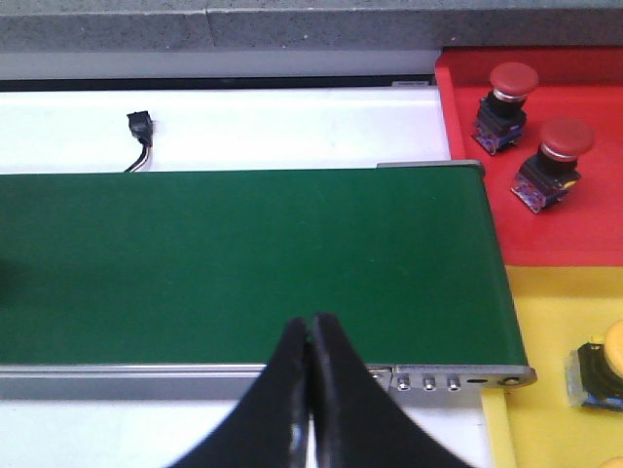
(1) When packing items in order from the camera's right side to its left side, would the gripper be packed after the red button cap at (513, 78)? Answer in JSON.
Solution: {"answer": "yes"}
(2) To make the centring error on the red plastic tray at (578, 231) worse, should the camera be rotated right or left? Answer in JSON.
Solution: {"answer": "left"}
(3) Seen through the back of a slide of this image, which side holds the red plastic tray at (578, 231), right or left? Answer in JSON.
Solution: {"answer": "left"}
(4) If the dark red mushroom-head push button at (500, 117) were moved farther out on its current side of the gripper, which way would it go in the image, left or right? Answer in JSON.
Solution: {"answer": "right"}
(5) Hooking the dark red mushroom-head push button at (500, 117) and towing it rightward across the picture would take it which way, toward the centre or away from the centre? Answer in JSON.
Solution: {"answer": "away from the centre"}
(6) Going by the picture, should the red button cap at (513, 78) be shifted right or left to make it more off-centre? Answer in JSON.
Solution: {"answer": "right"}
